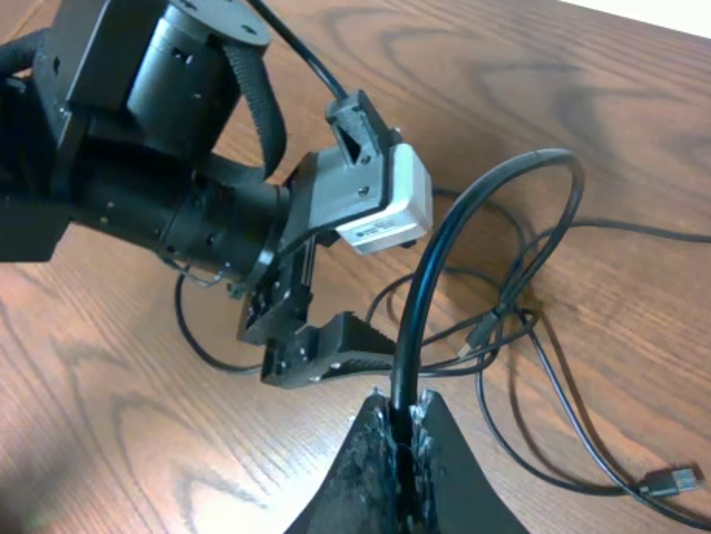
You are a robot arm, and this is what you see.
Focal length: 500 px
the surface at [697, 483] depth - 31.5 cm
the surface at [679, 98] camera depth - 39.7 cm
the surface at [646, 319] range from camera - 35.6 cm
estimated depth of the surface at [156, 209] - 23.7 cm
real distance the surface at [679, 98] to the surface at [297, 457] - 44.1 cm
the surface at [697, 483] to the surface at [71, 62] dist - 41.7 cm
